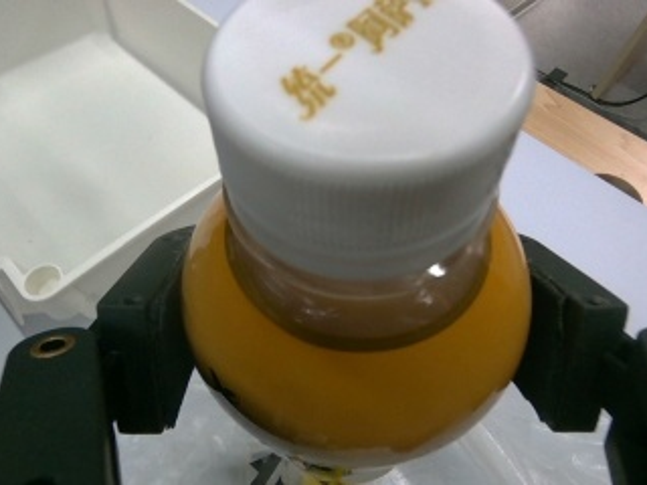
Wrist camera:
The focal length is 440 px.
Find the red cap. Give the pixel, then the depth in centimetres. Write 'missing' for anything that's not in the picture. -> missing
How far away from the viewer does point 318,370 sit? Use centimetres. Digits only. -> 6.8
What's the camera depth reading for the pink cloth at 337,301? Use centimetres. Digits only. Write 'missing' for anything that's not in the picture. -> missing
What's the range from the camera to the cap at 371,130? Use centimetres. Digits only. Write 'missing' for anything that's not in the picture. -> 4.6
